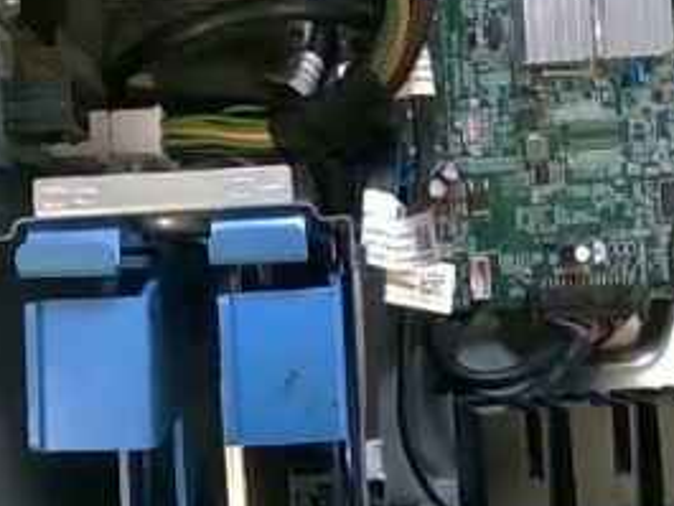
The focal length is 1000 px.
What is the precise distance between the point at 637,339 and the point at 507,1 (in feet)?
0.372

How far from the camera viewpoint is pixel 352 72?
0.796ft

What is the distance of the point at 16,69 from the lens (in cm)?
19.6

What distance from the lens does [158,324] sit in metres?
0.178

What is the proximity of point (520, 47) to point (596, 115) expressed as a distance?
0.032 metres

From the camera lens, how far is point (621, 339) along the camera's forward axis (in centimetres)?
32.2

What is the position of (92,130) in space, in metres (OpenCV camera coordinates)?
(-0.055, -0.027, 0.222)

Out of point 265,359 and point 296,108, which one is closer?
point 265,359

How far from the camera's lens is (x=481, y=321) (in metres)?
0.317

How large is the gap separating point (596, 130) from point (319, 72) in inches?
3.43

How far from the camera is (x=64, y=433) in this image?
6.63 inches

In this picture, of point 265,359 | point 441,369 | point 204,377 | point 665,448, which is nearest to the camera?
point 265,359

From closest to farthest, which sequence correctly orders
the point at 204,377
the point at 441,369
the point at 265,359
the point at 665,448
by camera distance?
the point at 265,359 < the point at 204,377 < the point at 665,448 < the point at 441,369

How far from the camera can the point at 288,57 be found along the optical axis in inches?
12.33

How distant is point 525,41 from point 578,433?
0.408ft

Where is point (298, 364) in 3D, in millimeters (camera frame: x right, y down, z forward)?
(-7, 19, 171)

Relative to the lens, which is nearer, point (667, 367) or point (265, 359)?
point (265, 359)

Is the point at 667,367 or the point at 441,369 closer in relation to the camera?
the point at 441,369

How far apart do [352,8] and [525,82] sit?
0.093 m

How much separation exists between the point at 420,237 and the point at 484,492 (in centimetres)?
6.2

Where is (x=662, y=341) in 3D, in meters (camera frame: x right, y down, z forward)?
(0.103, 0.028, 0.324)

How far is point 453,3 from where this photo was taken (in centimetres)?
31.4

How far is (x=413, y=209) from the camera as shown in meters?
0.256
